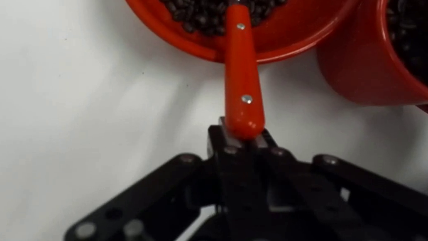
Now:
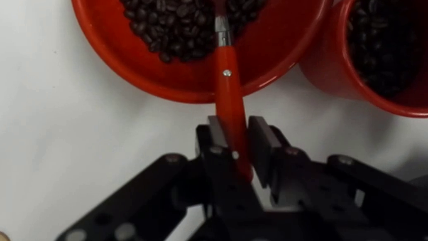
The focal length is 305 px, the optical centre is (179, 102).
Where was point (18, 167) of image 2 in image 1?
[9, 163]
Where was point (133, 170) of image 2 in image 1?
[137, 173]
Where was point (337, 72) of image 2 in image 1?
[373, 60]
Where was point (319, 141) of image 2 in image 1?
[341, 153]
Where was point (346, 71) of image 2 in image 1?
[386, 55]
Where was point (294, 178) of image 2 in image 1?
on the gripper
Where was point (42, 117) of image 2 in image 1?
[44, 109]
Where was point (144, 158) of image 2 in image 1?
[151, 160]
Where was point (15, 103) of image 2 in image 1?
[16, 91]
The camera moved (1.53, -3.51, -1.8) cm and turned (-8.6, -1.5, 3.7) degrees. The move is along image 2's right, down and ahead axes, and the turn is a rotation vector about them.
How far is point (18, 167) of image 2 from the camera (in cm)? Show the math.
In image 1: (9, 163)
Lens distortion: small
With the camera's turn undone = (9, 163) rotated by (8.6, 1.5, -3.7) degrees = (25, 126)
Disparity in y = 126 - 167 = -41 px
Pixels from centre = 126 - 102 = 24 px
Depth = (focal length * move down - pixels from centre * move ahead) / disparity = (305 * (-3.51) - 24 * (-1.8)) / (-41) = (-1070.55 - (-43.2)) / (-41) = -1027.35 / (-41) = 25.1 cm
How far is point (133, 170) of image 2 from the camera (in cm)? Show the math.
In image 1: (137, 173)
Lens distortion: small
With the camera's turn undone = (137, 173) rotated by (8.6, 1.5, -3.7) degrees = (149, 128)
Disparity in y = 128 - 170 = -42 px
Pixels from centre = 128 - 102 = 26 px
Depth = (focal length * move down - pixels from centre * move ahead) / disparity = (305 * (-3.51) - 26 * (-1.8)) / (-42) = (-1070.55 - (-46.8)) / (-42) = -1023.75 / (-42) = 24.4 cm
